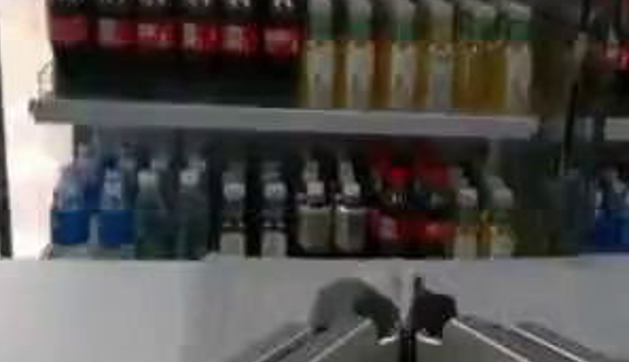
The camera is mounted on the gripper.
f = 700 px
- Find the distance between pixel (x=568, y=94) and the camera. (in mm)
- That's 1151mm.
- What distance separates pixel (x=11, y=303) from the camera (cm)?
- It's roughly 43.6cm from the lens.
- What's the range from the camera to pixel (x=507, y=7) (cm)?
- Approximately 123.6cm.
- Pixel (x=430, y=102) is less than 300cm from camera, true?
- yes
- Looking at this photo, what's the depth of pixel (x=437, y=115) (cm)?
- Pixel (x=437, y=115) sits about 122.9cm away.
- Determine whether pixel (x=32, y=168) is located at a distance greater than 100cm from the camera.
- yes
